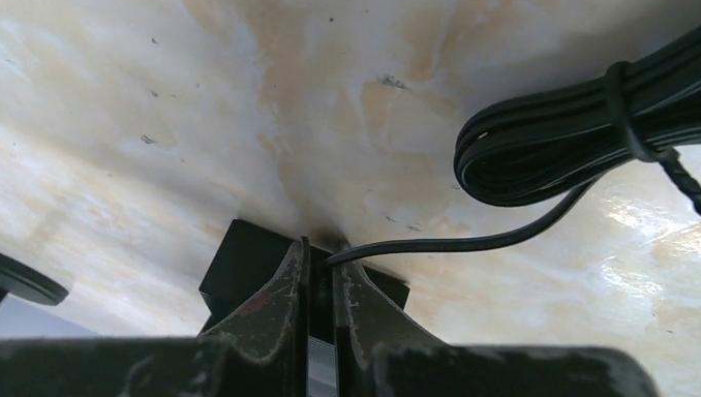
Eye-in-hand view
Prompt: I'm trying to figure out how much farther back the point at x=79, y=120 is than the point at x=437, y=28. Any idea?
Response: 2.6 inches behind.

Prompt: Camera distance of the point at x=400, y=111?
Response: Maybe 3.5 inches.

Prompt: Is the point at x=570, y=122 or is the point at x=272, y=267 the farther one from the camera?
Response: That would be the point at x=272, y=267.

